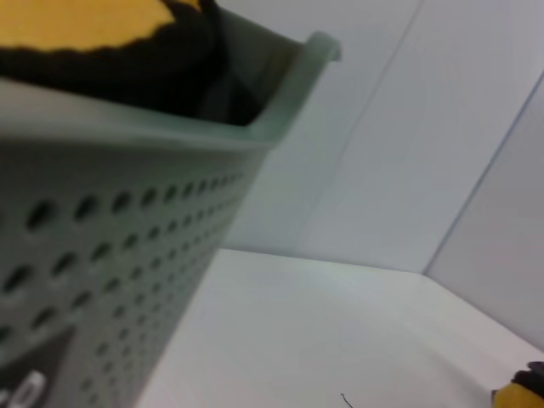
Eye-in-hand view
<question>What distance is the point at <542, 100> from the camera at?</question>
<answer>~78.4 centimetres</answer>
